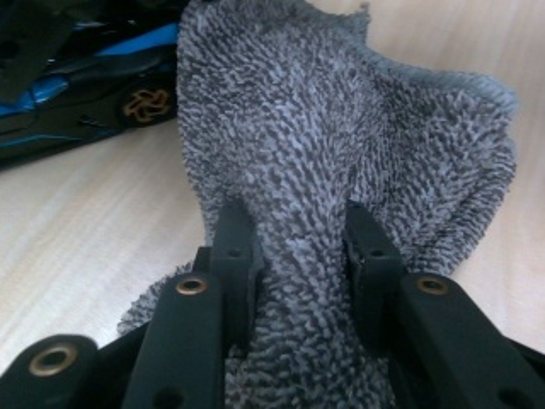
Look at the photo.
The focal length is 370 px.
### How far does the camera sit from the grey cloth located at x=338, y=128?
~0.09 m

### Next, the distance between the wheel located at x=149, y=103 and the grey cloth located at x=338, y=128.
~0.07 m

### For this image, determine the depth of the spot at pixel x=138, y=236.
~0.12 m

### Who's closer to the camera, the spot at pixel x=341, y=295 or the wheel located at x=149, y=103?
the spot at pixel x=341, y=295

### The spot at pixel x=227, y=236 — depth?
~0.08 m

### Depth estimate for the spot at pixel x=307, y=23, please.
~0.11 m

### closest to cam between the spot at pixel x=111, y=239 and the spot at pixel x=45, y=358?
the spot at pixel x=45, y=358

